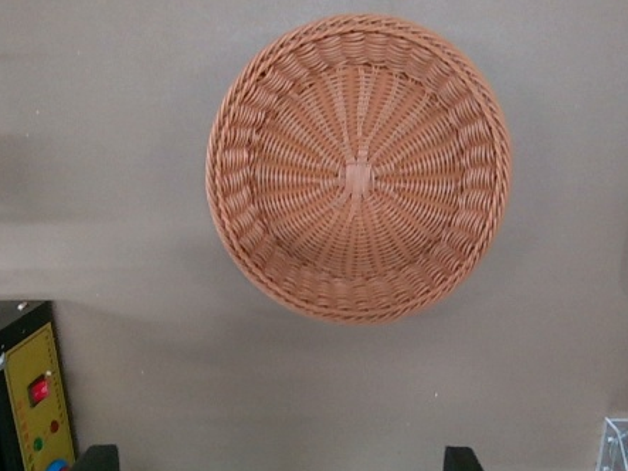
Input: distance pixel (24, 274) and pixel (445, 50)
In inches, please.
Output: ~20.1 inches
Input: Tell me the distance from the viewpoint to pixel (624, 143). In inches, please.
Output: ~22.3 inches
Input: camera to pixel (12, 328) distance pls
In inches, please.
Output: ~21.7 inches
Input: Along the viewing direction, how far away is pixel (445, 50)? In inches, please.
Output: ~20.0 inches
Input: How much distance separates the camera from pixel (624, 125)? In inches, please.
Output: ~22.2 inches
